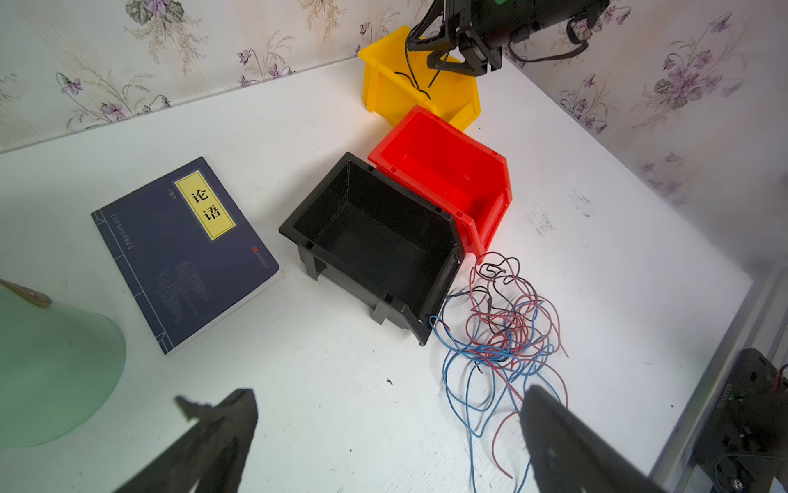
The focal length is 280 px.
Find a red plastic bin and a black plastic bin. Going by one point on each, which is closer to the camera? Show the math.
Red plastic bin: at (433, 160), depth ~ 41.1 cm
Black plastic bin: at (373, 237), depth ~ 36.1 cm
Depths: 36.1 < 41.1
Closer to the camera: black plastic bin
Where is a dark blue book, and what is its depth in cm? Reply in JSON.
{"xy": [195, 262], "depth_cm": 30.2}
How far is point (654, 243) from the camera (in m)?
0.45
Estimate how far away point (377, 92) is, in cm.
43.6
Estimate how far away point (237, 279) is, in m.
0.30
